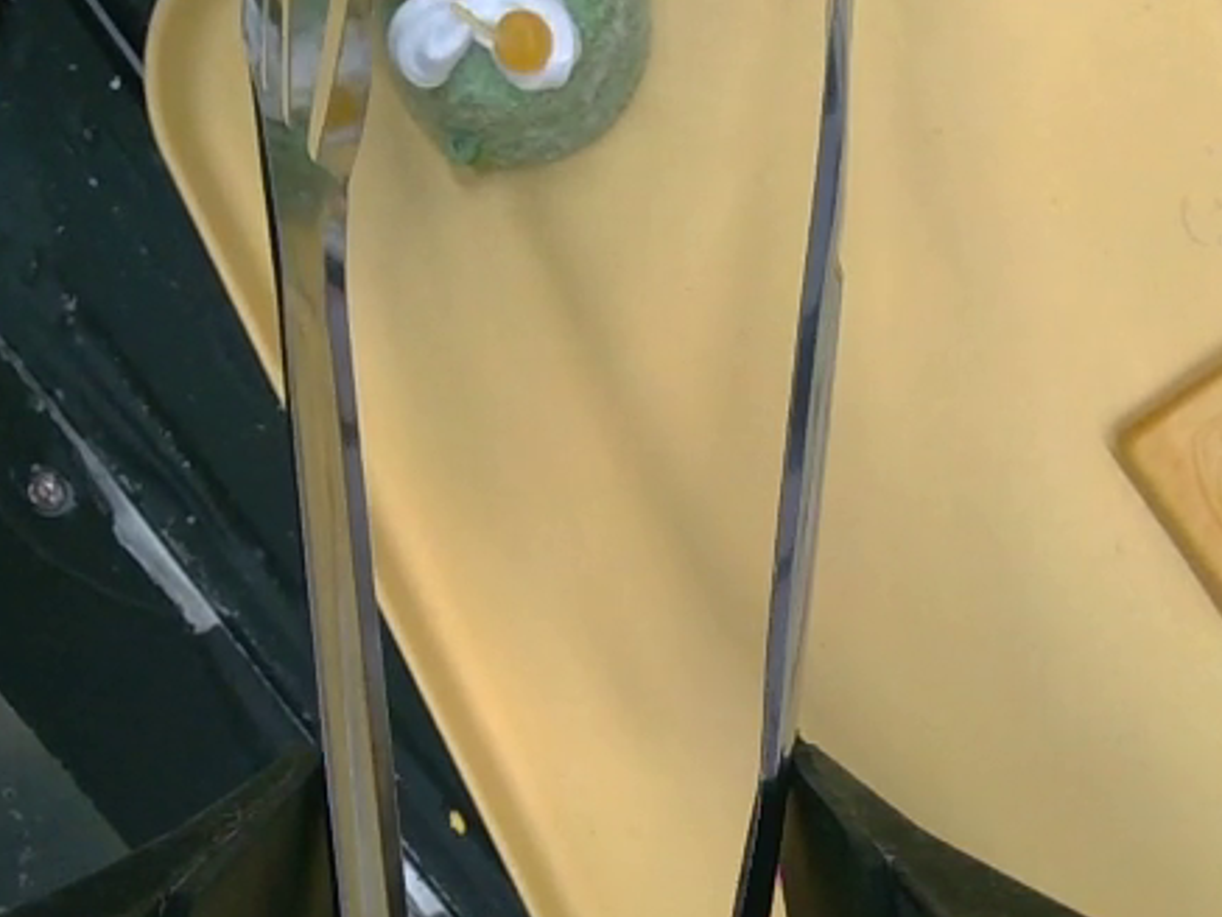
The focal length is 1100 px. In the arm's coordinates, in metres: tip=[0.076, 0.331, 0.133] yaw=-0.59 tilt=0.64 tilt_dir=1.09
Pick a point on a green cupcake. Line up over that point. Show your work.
Green cupcake: pixel (518, 71)
Where the gripper would land: (618, 588)
Offset right in the picture ≈ -0.015 m
Offset up in the picture ≈ 0.107 m
Picture right, in the arm's axes = (cos(yaw), sin(yaw)) = (cos(-0.59), sin(-0.59)) = (0.831, -0.556)
Picture up, in the arm's axes = (-sin(yaw), cos(yaw)) = (0.556, 0.831)
Move = offset right * picture right + offset up * picture up = -0.015 * (0.831, -0.556) + 0.107 * (0.556, 0.831) = (0.047, 0.097) m
Goal = tip + move = (0.076, 0.331) + (0.047, 0.097) = (0.123, 0.428) m
Length of the move = sqrt(0.047^2 + 0.097^2) = 0.108 m
Lined up before the move (within 0.02 m)? 0.108 >= 0.02, so no
